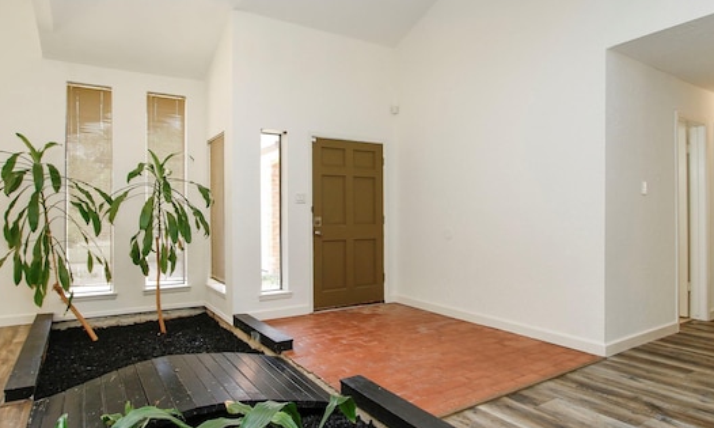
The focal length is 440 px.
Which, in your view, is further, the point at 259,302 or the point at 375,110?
the point at 375,110

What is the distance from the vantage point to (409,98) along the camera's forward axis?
568cm

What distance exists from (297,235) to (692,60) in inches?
162

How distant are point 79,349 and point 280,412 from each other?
10.5 ft

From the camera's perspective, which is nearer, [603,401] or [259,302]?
[603,401]

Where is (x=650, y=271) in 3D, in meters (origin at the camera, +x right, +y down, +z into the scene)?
(2.68, 0.52, 4.12)

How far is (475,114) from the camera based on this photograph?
4.75 m

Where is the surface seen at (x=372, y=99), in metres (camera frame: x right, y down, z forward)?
(0.20, -1.46, 5.71)

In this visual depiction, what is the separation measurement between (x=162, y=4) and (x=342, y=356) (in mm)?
3845

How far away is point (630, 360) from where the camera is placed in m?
3.59

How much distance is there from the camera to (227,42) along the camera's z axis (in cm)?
481

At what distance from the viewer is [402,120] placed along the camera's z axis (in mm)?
5796

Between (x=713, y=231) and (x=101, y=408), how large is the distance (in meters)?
6.03

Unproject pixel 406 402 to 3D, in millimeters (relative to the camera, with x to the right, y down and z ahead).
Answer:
(278, 1062, 2509)

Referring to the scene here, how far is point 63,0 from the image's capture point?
162 inches

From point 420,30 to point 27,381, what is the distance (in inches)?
203

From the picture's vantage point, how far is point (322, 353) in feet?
12.3

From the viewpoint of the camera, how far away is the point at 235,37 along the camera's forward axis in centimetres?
470

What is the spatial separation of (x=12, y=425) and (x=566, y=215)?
4.19 metres

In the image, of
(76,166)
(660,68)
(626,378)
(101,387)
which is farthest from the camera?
(76,166)

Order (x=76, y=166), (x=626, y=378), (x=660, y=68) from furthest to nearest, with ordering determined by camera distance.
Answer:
(x=76, y=166)
(x=660, y=68)
(x=626, y=378)

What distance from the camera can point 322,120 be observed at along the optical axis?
5.29m

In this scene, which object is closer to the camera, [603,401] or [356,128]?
[603,401]
